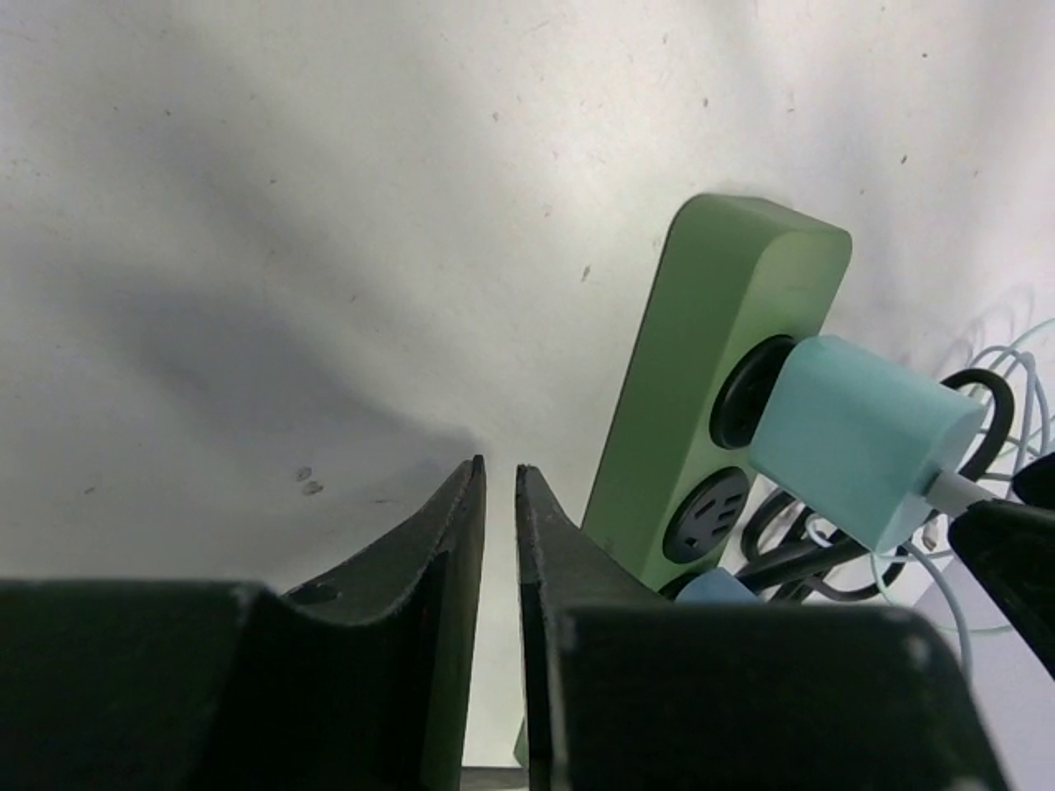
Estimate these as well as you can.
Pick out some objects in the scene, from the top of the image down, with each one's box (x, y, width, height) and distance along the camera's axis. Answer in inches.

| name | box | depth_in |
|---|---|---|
| green power strip | [582, 194, 269, 396] | 6.3 |
| light blue plug adapter | [748, 336, 238, 216] | 6.2 |

